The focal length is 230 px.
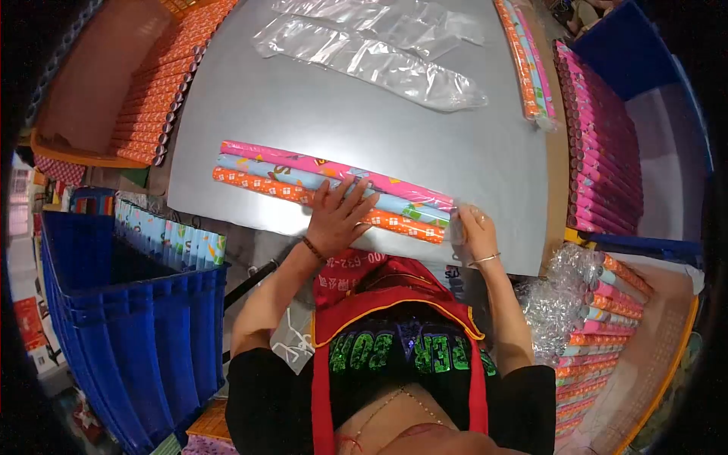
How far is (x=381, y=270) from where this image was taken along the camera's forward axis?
52.3cm

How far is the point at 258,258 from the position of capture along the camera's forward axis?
1017 millimetres

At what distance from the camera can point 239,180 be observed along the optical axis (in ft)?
1.320

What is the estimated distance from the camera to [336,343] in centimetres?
25.2

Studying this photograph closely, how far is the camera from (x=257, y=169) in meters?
0.401

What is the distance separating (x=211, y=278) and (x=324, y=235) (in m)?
0.337

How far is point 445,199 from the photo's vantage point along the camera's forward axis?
376 millimetres

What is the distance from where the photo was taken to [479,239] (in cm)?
33.6

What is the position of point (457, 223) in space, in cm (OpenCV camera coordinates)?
(16.0, -1.2, 37.8)

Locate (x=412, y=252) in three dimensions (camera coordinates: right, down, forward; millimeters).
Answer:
(91, 41, 439)

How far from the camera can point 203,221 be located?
3.304 feet

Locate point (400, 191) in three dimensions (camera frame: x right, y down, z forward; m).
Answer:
(0.060, -0.065, 0.385)

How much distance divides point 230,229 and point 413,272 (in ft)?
3.007

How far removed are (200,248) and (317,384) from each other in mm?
496

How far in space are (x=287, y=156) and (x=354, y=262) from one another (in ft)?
0.858

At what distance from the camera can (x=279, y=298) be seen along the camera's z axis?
0.359 metres
